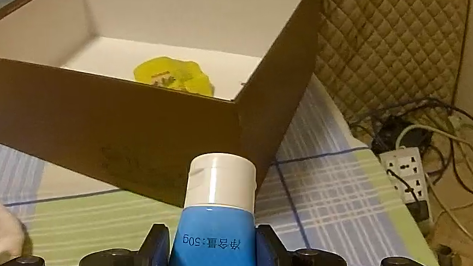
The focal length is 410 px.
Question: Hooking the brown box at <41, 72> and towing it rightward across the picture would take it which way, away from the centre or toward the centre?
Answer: toward the centre

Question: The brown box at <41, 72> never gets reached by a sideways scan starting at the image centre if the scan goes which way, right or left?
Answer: right

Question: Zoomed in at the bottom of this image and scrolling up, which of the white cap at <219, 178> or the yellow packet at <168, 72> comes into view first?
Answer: the white cap

